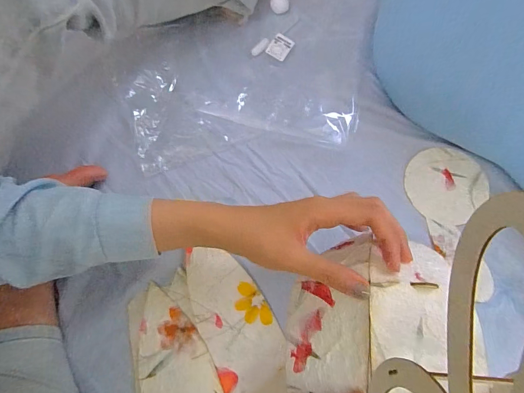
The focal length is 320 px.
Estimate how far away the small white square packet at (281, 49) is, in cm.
48.1
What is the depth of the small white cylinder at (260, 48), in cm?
48.4
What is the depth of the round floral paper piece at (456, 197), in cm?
43.9
